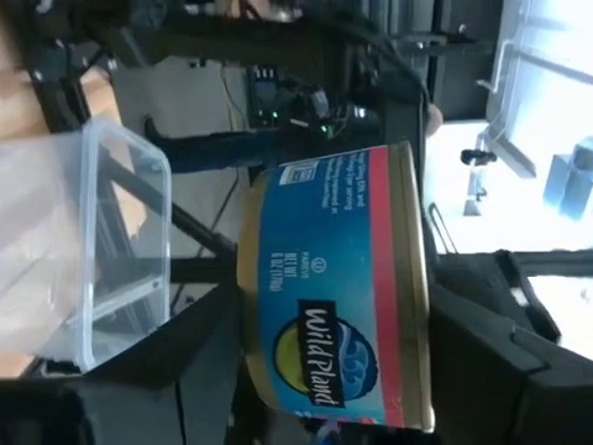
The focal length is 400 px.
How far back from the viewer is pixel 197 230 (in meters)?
0.581

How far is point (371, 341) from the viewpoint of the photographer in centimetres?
9.0

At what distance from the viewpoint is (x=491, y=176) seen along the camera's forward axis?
150.40 inches

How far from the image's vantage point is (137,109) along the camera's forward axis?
219.5 centimetres

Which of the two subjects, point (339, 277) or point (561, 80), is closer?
point (339, 277)

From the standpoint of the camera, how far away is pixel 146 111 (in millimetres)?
2296

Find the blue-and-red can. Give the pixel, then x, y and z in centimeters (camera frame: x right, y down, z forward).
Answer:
(339, 291), at (1.0, 1.6, 9.1)

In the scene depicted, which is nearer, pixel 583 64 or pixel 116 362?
pixel 116 362

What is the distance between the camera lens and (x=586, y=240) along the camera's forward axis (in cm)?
260.5

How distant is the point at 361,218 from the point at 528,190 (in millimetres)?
3944

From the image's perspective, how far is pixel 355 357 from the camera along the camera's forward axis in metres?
0.092

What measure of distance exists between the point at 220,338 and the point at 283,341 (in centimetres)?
2.3

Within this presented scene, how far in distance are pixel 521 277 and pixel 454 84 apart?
13.632 feet

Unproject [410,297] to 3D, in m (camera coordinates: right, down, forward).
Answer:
(0.025, 0.016, 0.088)

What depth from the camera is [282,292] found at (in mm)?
94

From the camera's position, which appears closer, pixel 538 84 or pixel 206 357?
pixel 206 357

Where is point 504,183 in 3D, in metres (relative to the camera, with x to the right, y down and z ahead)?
(1.934, -0.361, 3.734)

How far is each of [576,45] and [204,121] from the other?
2.822m
